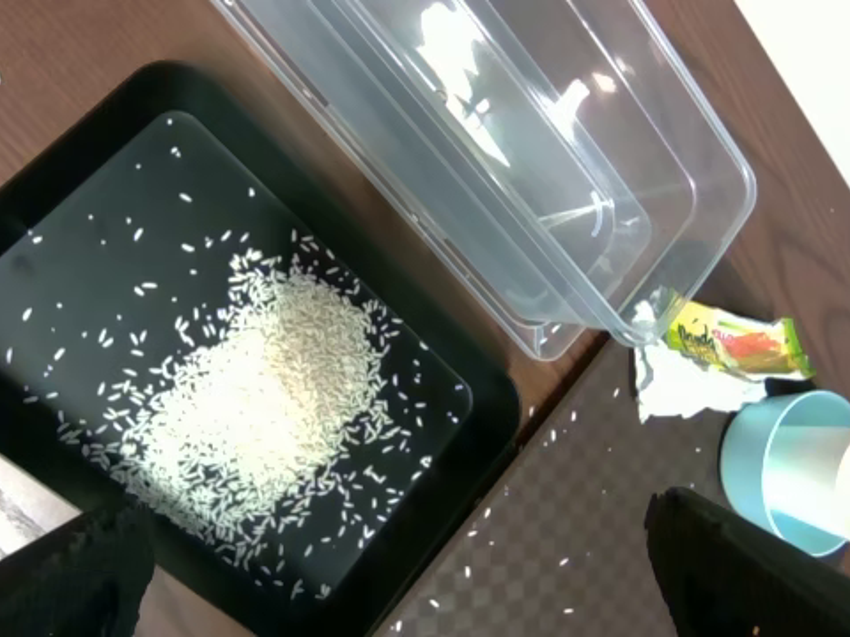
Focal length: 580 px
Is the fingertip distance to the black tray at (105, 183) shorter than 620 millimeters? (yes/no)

Yes.

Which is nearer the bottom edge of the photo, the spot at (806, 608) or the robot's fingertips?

The spot at (806, 608).

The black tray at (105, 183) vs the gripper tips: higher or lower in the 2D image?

Higher.

